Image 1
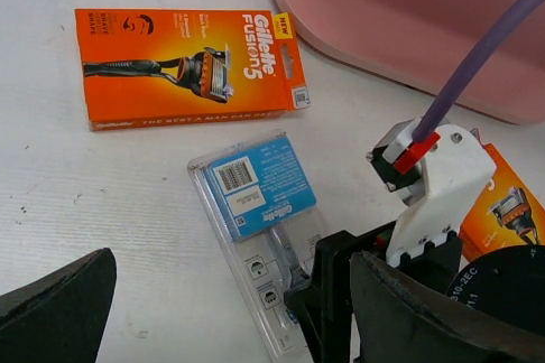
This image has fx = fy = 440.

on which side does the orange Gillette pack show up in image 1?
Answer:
left
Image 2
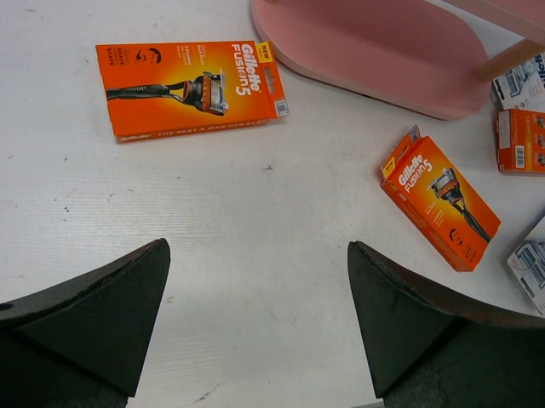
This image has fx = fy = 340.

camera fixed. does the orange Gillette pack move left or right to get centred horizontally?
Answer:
left
